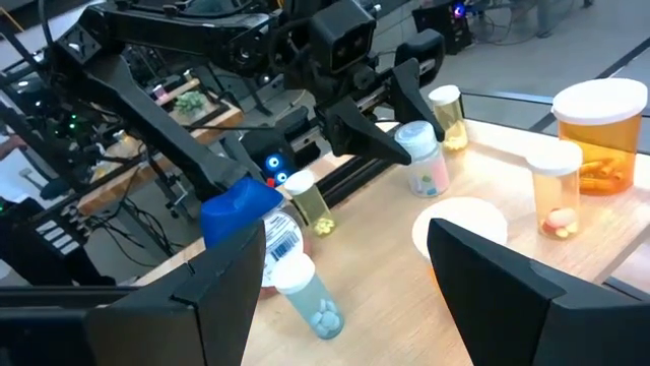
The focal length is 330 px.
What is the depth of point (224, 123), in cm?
145.4
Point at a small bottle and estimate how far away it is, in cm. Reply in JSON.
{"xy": [299, 285], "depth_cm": 19.0}
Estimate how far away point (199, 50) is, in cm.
37.8
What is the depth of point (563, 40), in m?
2.53
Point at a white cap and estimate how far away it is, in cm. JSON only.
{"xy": [554, 161], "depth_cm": 18.3}
